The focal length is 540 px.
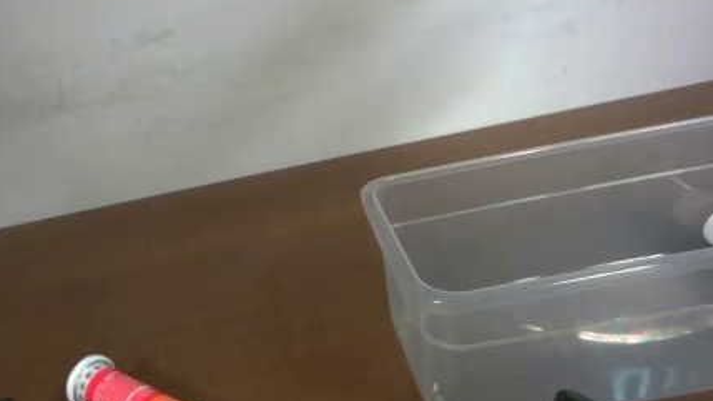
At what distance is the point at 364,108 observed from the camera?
62.7 cm

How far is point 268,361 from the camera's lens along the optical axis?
343 mm

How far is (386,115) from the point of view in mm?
637

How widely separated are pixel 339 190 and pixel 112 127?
25.6 centimetres

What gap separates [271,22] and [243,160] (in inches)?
6.03

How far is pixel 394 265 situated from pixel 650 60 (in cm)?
57.0

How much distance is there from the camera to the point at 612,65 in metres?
0.68

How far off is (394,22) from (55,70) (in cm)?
35.8

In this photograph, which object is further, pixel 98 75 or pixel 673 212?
pixel 98 75

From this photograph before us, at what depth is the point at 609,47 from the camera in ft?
2.21

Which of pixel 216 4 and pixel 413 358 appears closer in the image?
pixel 413 358

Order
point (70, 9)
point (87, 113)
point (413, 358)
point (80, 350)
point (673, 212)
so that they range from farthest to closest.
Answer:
1. point (87, 113)
2. point (70, 9)
3. point (673, 212)
4. point (80, 350)
5. point (413, 358)

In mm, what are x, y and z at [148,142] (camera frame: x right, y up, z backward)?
(-230, 65, -579)

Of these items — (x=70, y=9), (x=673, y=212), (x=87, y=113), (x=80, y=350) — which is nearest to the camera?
(x=80, y=350)

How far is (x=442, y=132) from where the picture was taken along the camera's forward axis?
0.66 metres

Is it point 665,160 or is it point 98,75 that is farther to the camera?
point 98,75

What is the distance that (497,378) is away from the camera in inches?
10.43

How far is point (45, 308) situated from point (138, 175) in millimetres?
209

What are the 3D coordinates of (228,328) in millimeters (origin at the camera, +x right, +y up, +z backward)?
(-93, -92, -378)

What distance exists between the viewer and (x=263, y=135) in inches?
23.97

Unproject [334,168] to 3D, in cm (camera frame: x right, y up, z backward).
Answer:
(-2.6, 3.5, -61.0)

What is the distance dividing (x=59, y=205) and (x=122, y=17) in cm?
22.3

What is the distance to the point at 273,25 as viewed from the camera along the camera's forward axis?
56.5 cm
